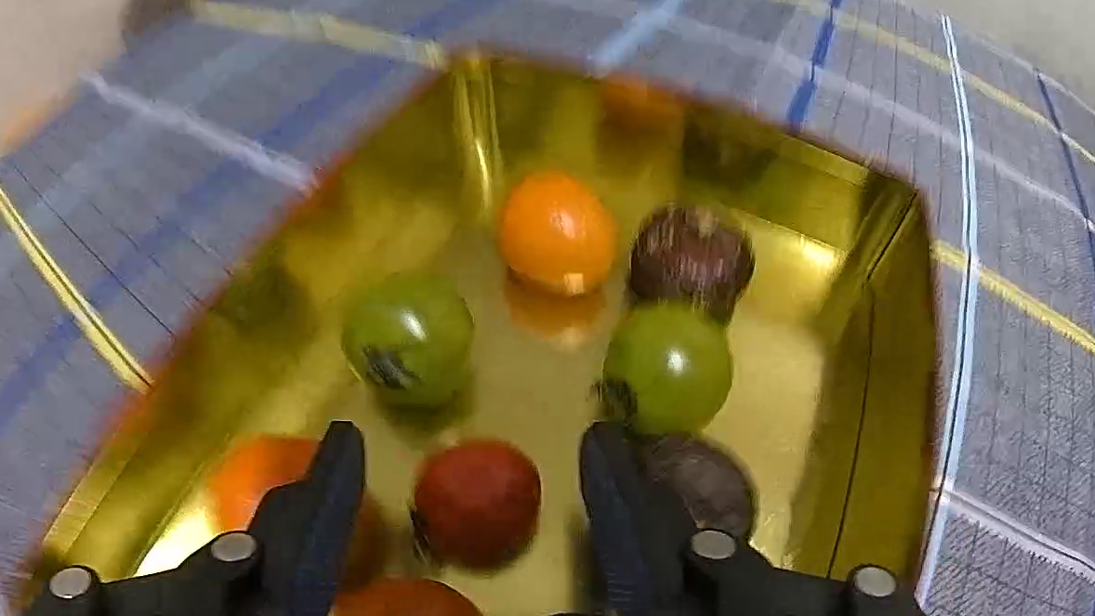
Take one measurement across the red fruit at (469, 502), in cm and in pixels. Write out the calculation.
Actual size ≈ 3.0 cm
Edges: (414, 494), (538, 513)
Size in pixels = sqrt((538 - 414)^2 + (513 - 494)^2) = 125 px
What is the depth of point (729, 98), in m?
0.254
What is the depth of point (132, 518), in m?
0.129
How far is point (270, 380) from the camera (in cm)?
17.3
